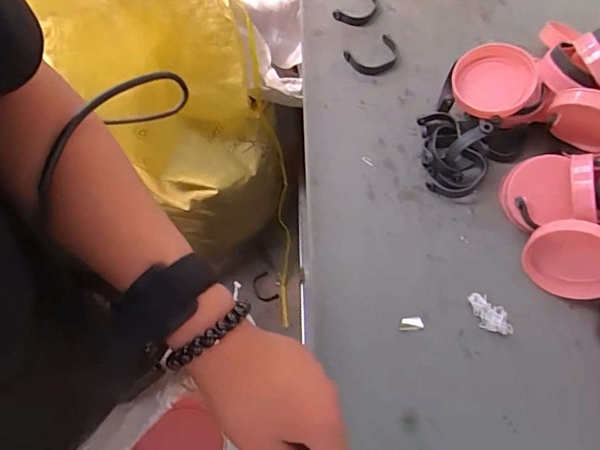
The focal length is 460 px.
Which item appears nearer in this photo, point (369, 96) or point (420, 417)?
point (420, 417)

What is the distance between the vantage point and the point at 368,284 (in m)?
0.527

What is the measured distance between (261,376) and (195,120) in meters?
0.775

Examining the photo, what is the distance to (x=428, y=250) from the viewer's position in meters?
0.545

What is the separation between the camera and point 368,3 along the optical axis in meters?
0.711

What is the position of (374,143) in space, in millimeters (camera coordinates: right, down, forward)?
(100, -109, 610)

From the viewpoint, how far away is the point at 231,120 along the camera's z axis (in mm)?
960

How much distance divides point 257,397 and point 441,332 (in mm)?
302

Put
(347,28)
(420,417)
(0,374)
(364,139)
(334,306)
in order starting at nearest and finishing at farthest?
(0,374), (420,417), (334,306), (364,139), (347,28)

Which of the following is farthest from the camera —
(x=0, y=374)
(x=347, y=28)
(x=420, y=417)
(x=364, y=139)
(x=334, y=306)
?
(x=347, y=28)

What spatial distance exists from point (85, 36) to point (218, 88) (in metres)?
0.249

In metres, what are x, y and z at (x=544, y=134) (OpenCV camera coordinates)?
(0.318, -0.117, 0.591)

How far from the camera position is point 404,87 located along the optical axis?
649 millimetres

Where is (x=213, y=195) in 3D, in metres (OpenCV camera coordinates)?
(-0.174, -0.060, 0.919)

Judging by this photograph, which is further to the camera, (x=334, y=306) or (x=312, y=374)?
(x=334, y=306)

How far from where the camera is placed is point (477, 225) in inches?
22.11

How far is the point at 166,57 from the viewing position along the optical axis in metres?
0.784

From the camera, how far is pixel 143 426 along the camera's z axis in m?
0.263

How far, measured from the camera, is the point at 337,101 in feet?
2.078

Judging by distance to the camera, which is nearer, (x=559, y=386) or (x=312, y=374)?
(x=312, y=374)

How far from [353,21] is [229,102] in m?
0.300

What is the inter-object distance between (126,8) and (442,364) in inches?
26.53

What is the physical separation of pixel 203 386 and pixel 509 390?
0.360 m
